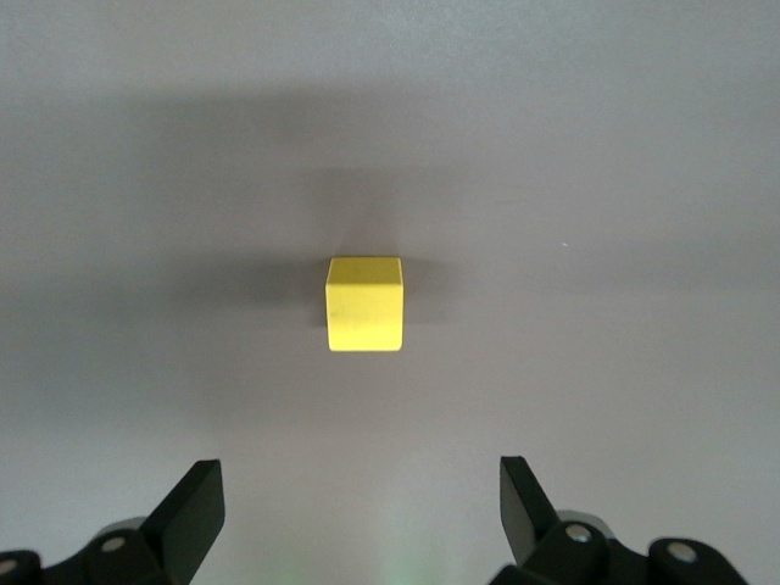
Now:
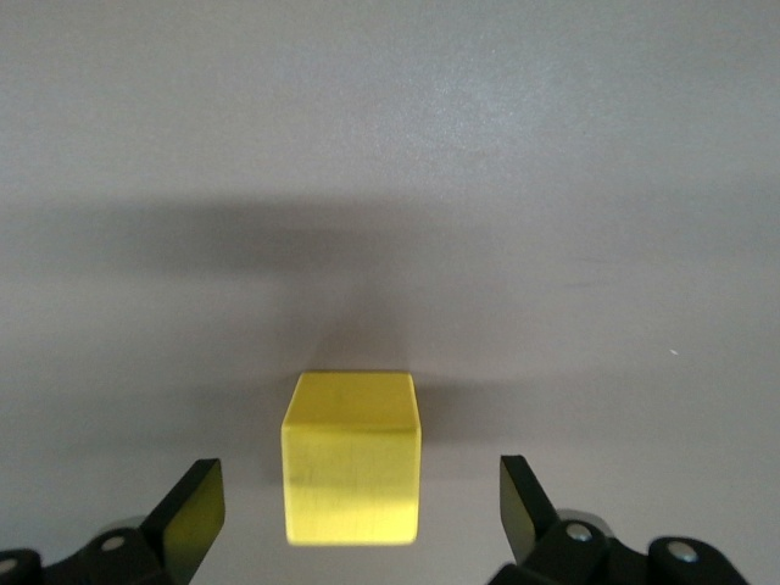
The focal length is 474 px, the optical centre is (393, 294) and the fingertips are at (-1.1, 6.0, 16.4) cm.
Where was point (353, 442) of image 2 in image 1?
[366, 294]
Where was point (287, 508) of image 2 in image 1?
[329, 330]
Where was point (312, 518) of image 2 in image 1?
[343, 335]
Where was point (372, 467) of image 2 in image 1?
[377, 308]
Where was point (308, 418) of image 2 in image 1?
[340, 281]
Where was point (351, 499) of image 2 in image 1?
[365, 325]
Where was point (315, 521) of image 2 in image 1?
[344, 337]
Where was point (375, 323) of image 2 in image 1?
[377, 226]
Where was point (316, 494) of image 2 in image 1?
[345, 322]
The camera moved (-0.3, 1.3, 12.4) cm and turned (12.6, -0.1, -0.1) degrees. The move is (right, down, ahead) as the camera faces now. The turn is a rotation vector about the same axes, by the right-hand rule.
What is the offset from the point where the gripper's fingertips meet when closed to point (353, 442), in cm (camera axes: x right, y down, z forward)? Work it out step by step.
Same point in image 1: (366, 294)
Lens distortion: small
Corrected for the turn = (366, 294) rotated by (-12.6, 0.1, 0.1) degrees = (366, 400)
Disparity in y = 400 - 442 = -42 px
Pixels from centre = 400 - 294 = 106 px
Depth = (focal length · move down - pixels from centre · move ahead) / disparity = (474 · 1.3 - 106 · 12.4) / (-42) = (616.2 - 1314.4) / (-42) = -698.2 / (-42) = 16.6 cm
Right of the camera = (x - centre x) · depth / focal length = (353 - 393) · 16.6 / 474 = -1.4 cm
Down from the camera = (y - centre y) · depth / focal length = (442 - 294) · 16.6 / 474 = 5.2 cm
Offset = (right, down, depth) - fingertips = (-1.4, 5.2, 16.6) - (-1.1, 6.0, 16.4) = (-0.3, -0.8, 0.2) cm
Between the fingers? yes
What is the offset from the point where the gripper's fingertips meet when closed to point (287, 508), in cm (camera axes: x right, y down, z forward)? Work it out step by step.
Same point in image 1: (329, 330)
Lens distortion: small
Corrected for the turn = (329, 330) rotated by (-12.6, 0.1, 0.1) degrees = (327, 438)
Disparity in y = 438 - 508 = -70 px
Pixels from centre = 438 - 294 = 144 px
Depth = (focal length · move down - pixels from centre · move ahead) / disparity = (474 · 1.3 - 144 · 12.4) / (-70) = (616.2 - 1785.6) / (-70) = -1169.4 / (-70) = 16.7 cm
Right of the camera = (x - centre x) · depth / focal length = (287 - 393) · 16.7 / 474 = -3.7 cm
Down from the camera = (y - centre y) · depth / focal length = (508 - 294) · 16.7 / 474 = 7.5 cm
Offset = (right, down, depth) - fingertips = (-3.7, 7.5, 16.7) - (-1.1, 6.0, 16.4) = (-2.6, 1.5, 0.3) cm
Between the fingers? maybe
